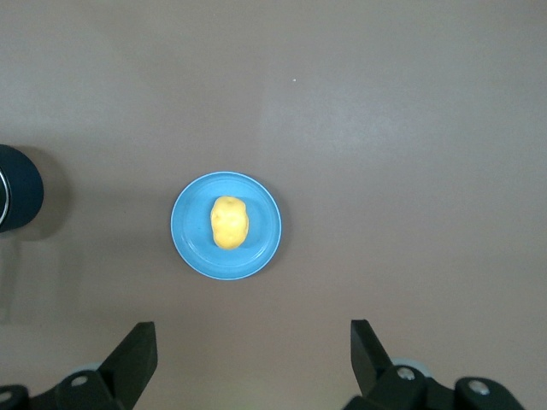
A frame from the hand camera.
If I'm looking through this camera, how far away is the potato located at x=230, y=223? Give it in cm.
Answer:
Depth: 55.4 cm.
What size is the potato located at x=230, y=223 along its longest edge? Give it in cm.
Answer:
around 9.2 cm
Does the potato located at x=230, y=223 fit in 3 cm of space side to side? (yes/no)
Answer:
no
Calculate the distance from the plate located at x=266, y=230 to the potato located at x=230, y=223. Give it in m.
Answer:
It's about 0.077 m.
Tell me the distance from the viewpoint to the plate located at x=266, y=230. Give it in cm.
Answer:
Somewhere near 60.1 cm.
